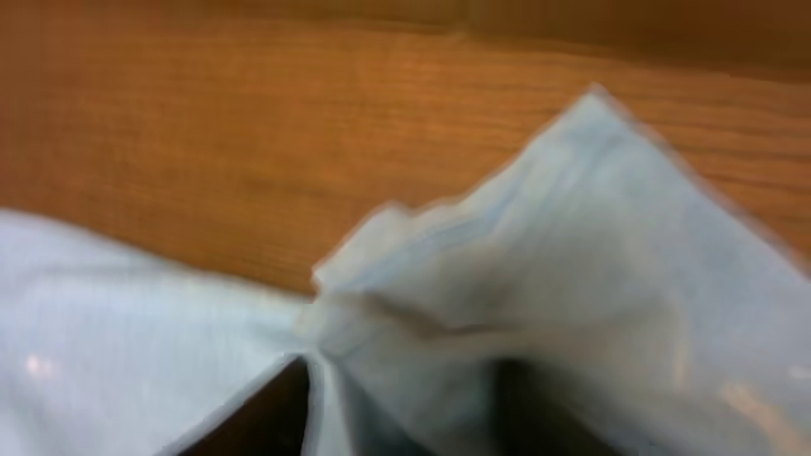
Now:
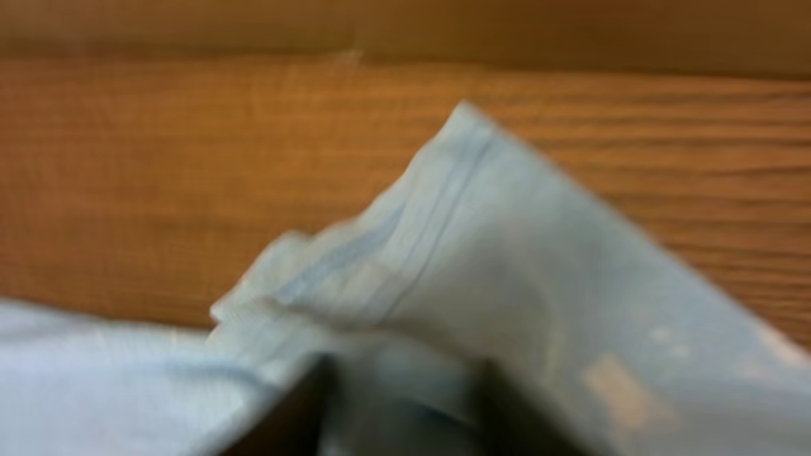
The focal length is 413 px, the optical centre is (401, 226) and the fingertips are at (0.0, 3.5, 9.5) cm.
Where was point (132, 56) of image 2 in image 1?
[240, 11]
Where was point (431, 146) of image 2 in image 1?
[549, 135]
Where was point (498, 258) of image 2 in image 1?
[616, 259]
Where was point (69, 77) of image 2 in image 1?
[178, 28]
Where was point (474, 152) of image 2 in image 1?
[596, 146]
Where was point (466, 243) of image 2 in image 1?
[581, 240]
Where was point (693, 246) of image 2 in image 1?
out of view
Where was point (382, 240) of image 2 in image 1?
[487, 226]
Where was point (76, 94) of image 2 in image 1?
[183, 45]
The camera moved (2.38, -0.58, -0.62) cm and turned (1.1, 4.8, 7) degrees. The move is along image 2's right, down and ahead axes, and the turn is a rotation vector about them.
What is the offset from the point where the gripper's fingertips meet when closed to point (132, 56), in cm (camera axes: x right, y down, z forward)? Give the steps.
Same point in image 1: (240, 11)
Lens distortion: small
Corrected for the turn = (240, 11) rotated by (-1.1, -4.8, -7) degrees = (175, 37)
Shift in x = 175 - 132 = 43 px
Pixels from centre = 175 - 401 = -226 px
Depth = (focal length × move right - pixels from centre × move ahead) / shift = (413 × 2.38 - (-226) × (-0.62)) / 43 = (982.94 - 140.12) / 43 = 842.82 / 43 = 19.6 cm
Right of the camera ≈ -13.0 cm
Down from the camera ≈ -8.2 cm
Offset = (right, down, depth) - fingertips = (-13.0, -8.2, 19.6) - (0.0, 3.5, 9.5) = (-13.0, -11.7, 10.1) cm
Between the fingers? no
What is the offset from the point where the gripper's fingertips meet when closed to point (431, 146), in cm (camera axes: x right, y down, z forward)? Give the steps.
Same point in image 1: (549, 135)
Lens distortion: small
Corrected for the turn = (549, 135) rotated by (-1.1, -4.8, -7) degrees = (499, 131)
Shift in x = 499 - 431 = 68 px
Pixels from centre = 499 - 401 = 98 px
Depth = (focal length × move right - pixels from centre × move ahead) / shift = (413 × 2.38 - 98 × (-0.62)) / 68 = (982.94 - (-60.76)) / 68 = 1043.7 / 68 = 15.3 cm
Right of the camera = (x - centre x) × depth / focal length = (431 - 401) × 15.3 / 413 = 1.1 cm
Down from the camera = (y - centre y) × depth / focal length = (146 - 226) × 15.3 / 413 = -3.0 cm
Offset = (right, down, depth) - fingertips = (1.1, -3.0, 15.3) - (0.0, 3.5, 9.5) = (1.1, -6.5, 5.8) cm
Between the fingers? no
